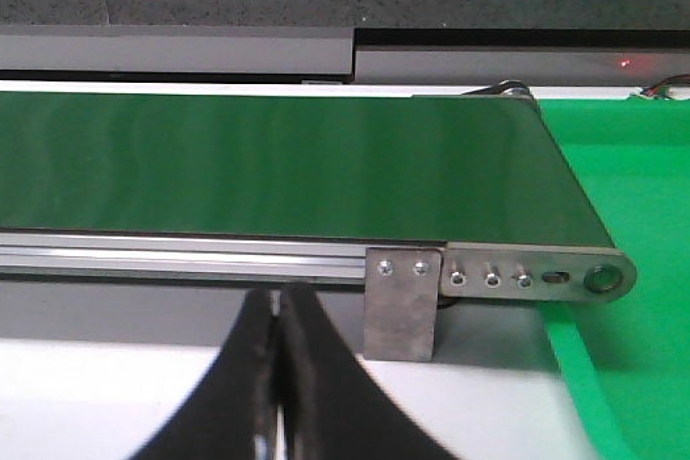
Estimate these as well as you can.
lateral correction for the green tray at (626,352) = right
fingertip plane to the green tray at (626,352) (centimetres) = 17
vertical error from the gripper axis to the green tray at (626,352), wrist view (centimetres; use signs: + is up) = -13
